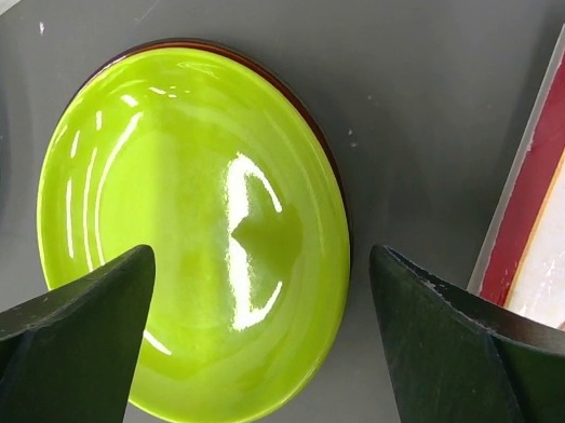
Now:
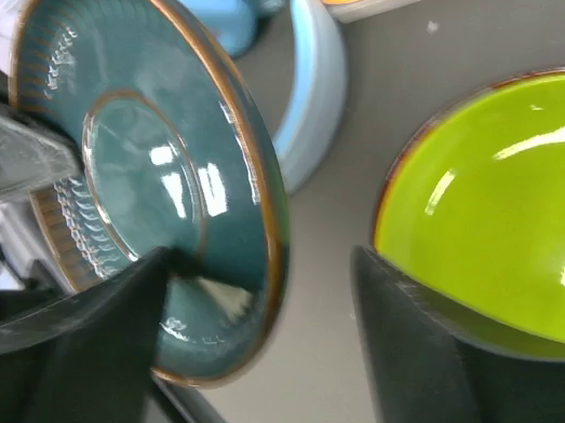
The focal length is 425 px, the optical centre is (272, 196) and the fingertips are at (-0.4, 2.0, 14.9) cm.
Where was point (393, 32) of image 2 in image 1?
[10, 41]
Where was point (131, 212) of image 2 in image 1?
out of view
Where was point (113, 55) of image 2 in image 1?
out of view
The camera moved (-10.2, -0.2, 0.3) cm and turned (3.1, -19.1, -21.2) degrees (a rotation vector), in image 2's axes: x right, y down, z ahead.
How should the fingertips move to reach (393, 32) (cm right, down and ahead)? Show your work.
Same point in image 1: (10, 41)
Lens distortion: small
With the camera's turn undone = (10, 41) rotated by (-3.1, 19.1, 21.2) degrees = (235, 32)
Shift in x = 235 - 393 = -158 px
Pixels from centre = 235 - 272 = -37 px
Depth = (focal length × move right - pixels from centre × move ahead) / shift = (425 × (-10.2) - (-37) × 0.3) / (-158) = (-4335 - (-11.1)) / (-158) = -4323.9 / (-158) = 27.4 cm
Right of the camera ≈ 7.9 cm
Down from the camera ≈ -10.7 cm
From the fingertips = (right, down, depth) - fingertips = (7.9, -10.7, 27.4) - (-0.4, 2.0, 14.9) = (8.3, -12.7, 12.5) cm
Would the fingertips close on that exact spot? no
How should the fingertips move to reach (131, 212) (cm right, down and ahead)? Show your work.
Same point in image 1: out of view, so can't triangulate
Depth by eye ≈ 15.3 cm
Right of the camera = (x - centre x) × depth / focal length = (131 - 272) × 15.3 / 425 = -5.1 cm
Down from the camera = (y - centre y) × depth / focal length = (212 - 196) × 15.3 / 425 = 0.6 cm
From the fingertips = (right, down, depth) - fingertips = (-5.1, 0.6, 15.3) - (-0.4, 2.0, 14.9) = (-4.7, -1.4, 0.4) cm
Would the fingertips close on that exact spot? maybe
